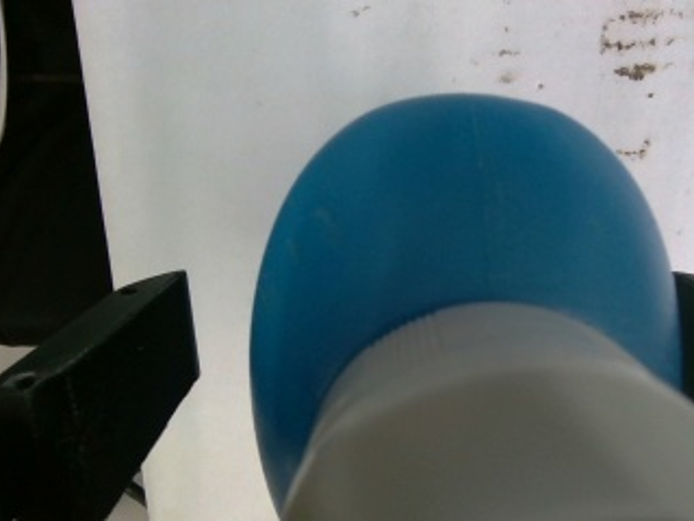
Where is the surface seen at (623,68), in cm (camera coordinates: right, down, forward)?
(11.6, -8.1, 18.9)

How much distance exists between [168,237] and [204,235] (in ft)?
0.057

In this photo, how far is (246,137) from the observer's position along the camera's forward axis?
210mm

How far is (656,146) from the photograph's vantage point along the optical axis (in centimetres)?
19.4

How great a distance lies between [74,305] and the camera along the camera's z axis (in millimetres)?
312

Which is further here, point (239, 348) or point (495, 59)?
point (239, 348)

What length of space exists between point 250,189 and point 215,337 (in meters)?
0.073

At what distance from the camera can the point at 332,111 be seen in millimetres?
205

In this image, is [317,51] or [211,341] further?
[211,341]

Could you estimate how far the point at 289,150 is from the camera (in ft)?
0.688

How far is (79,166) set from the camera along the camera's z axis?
0.294m

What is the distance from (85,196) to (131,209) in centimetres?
9.9

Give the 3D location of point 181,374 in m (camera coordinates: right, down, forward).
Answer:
(-0.032, 0.022, 0.093)

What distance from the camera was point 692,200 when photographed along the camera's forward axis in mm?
197

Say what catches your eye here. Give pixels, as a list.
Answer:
- matt white ribbed cap (528,424)
- blue bottle (463,248)

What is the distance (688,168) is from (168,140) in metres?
0.229

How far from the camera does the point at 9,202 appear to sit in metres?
0.295

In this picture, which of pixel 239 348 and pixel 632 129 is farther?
pixel 239 348
